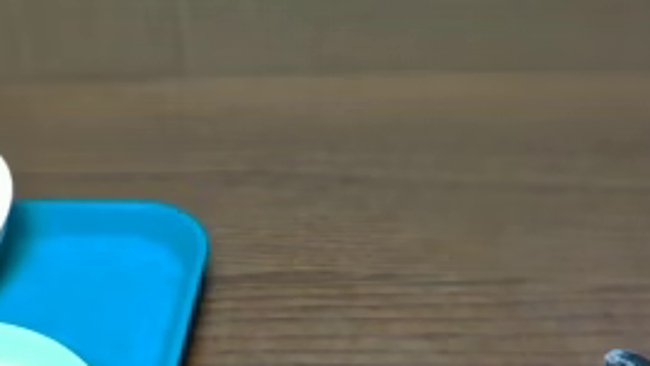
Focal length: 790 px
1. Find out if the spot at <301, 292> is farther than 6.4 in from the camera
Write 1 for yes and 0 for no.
1
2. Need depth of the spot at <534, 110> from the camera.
22 in
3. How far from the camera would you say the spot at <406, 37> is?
24 in
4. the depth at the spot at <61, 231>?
17 in
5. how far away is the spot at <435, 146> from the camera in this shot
21 in
